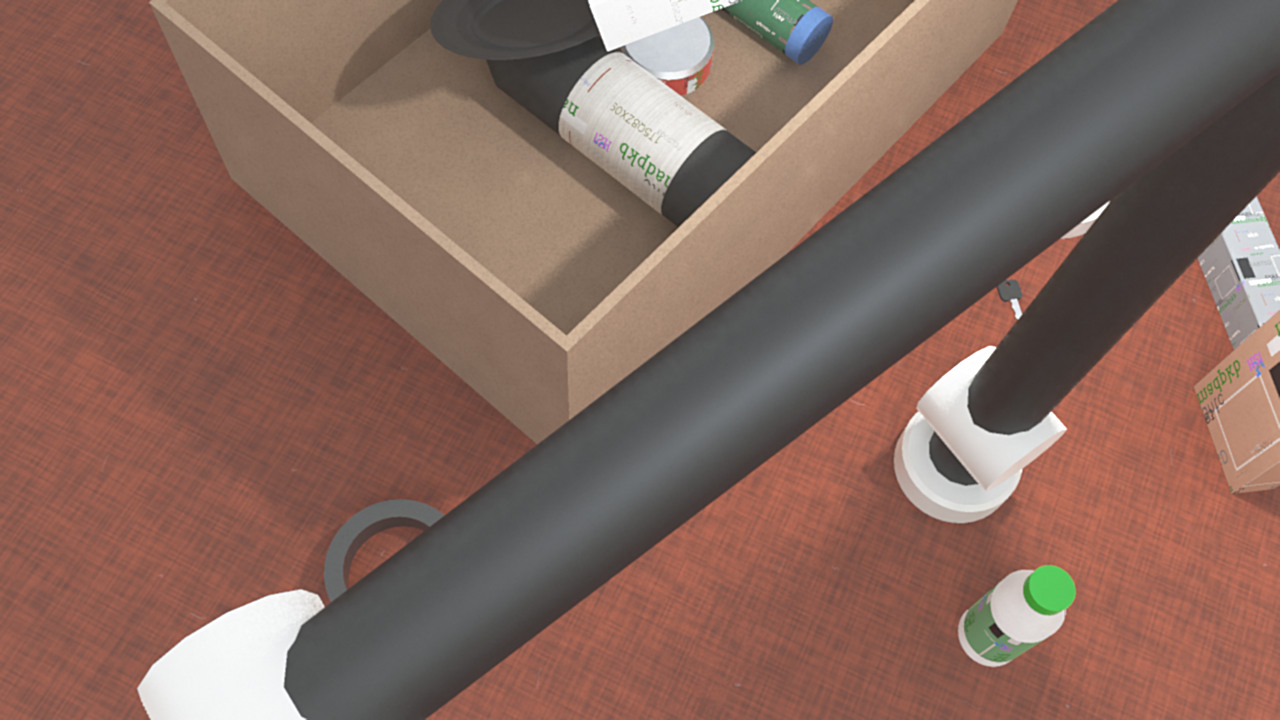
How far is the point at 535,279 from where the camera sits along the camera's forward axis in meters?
1.018

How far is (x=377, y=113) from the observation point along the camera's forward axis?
1083 millimetres

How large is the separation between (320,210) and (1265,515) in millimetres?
772

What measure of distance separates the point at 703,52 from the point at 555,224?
0.681 feet

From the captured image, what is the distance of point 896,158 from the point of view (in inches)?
42.87

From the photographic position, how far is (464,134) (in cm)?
107.7

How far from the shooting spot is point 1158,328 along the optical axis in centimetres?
102.6

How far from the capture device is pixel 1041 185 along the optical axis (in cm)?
40.1

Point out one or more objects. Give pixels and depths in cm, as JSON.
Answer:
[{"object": "bottle", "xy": [626, 124], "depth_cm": 99.0}]

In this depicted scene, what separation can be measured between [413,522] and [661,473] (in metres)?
0.543

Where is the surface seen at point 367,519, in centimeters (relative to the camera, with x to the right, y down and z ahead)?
(-20.2, 11.8, 90.2)

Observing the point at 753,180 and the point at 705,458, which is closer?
the point at 705,458

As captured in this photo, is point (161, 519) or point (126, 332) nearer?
point (161, 519)

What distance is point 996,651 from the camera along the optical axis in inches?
33.93

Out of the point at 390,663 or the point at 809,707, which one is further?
the point at 809,707

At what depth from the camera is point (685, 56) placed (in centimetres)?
108.0

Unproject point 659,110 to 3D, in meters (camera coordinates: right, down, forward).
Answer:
(0.016, -0.203, 0.989)

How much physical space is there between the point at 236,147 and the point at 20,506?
12.57 inches
